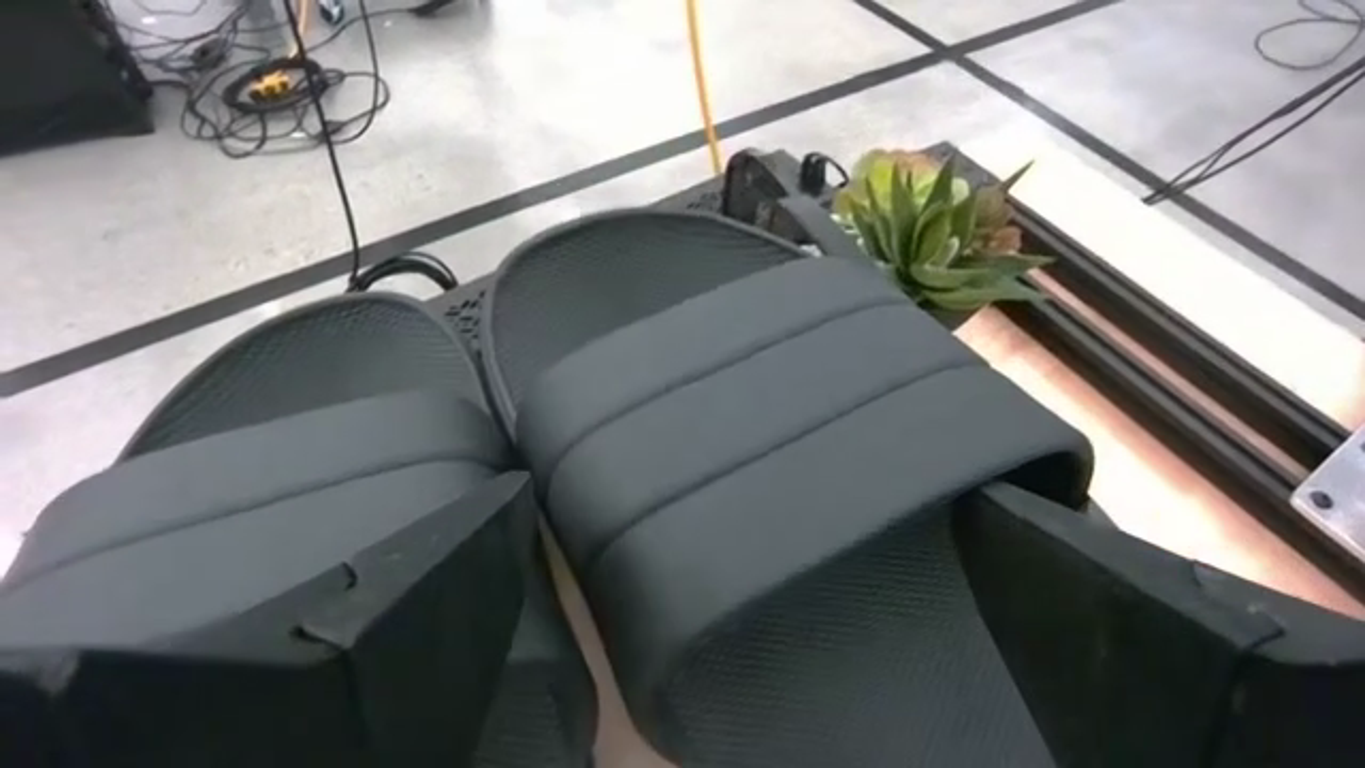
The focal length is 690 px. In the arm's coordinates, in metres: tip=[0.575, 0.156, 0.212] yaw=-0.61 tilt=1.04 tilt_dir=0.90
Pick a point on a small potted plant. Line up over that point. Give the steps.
Small potted plant: pixel (926, 214)
Where the gripper would land: (676, 736)
Gap right in the picture ≈ 0.114 m
Gap up in the picture ≈ 0.223 m
Picture right, in the arm's axes = (cos(yaw), sin(yaw)) = (cos(-0.61), sin(-0.61)) = (0.820, -0.573)
Picture up, in the arm's axes = (-sin(yaw), cos(yaw)) = (0.573, 0.820)
Move = gap right × picture right + gap up × picture up = 0.114 × (0.820, -0.573) + 0.223 × (0.573, 0.820) = (0.221, 0.118) m
Target = tip + move = (0.575, 0.156) + (0.221, 0.118) = (0.796, 0.274) m
Length of the move = √(0.221² + 0.118²) = 0.251 m
Already lined up (within 0.02 m)? 0.251 ≥ 0.02, so no
